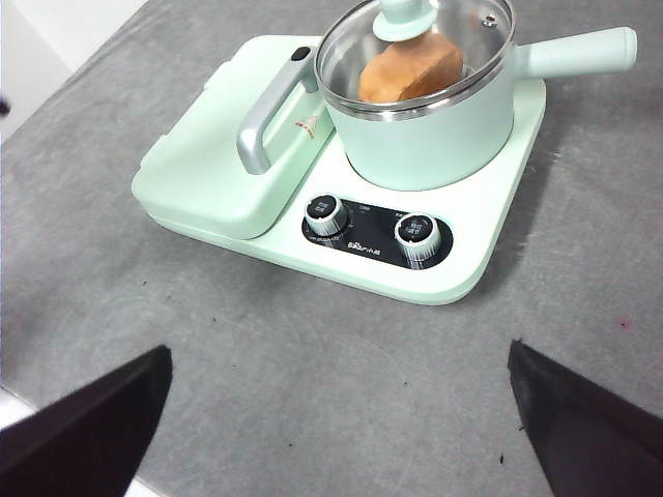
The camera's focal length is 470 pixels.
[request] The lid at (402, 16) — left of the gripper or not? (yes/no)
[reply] no
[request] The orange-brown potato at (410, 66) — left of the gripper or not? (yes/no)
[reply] no
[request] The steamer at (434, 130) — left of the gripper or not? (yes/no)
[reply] no
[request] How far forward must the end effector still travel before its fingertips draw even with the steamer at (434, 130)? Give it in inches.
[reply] 9.7 in
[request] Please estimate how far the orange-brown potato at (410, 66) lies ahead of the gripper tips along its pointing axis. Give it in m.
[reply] 0.283 m
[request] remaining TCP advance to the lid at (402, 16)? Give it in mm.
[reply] 274 mm
